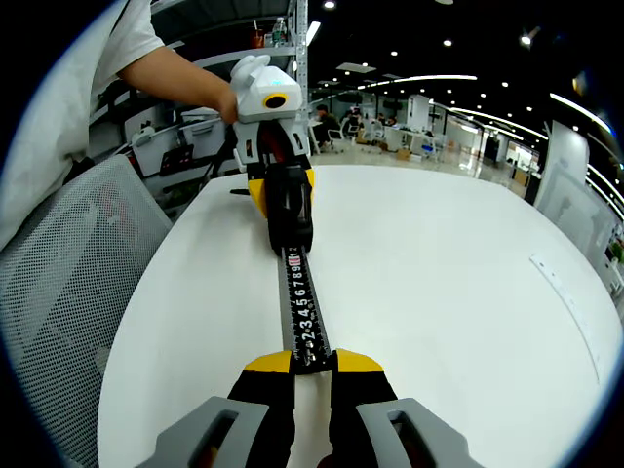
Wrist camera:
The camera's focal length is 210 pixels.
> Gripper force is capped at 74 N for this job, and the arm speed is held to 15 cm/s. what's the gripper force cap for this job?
The gripper force is capped at 74 N.
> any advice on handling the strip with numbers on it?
Grip it gently and keep it straight so it doesn't bend or kink.
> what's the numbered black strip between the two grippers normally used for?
measuring lengths
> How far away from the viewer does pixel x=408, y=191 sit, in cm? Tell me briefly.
I'd estimate 40.9 centimeters.
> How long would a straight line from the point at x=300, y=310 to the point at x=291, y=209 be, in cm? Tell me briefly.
approx 10.5 centimeters
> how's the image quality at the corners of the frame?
dark, with heavy fisheye vignetting
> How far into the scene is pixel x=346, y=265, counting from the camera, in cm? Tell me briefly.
Pixel x=346, y=265 sits about 21.8 centimeters away.
